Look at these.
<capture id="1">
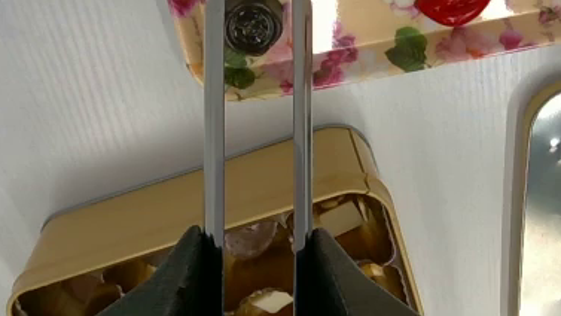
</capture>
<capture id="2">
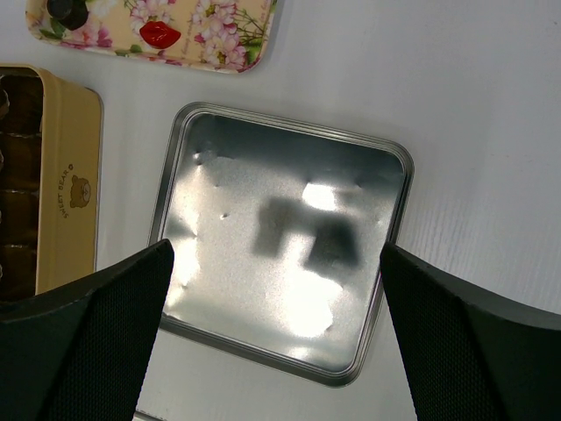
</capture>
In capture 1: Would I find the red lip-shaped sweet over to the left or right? right
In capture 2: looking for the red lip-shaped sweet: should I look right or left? left
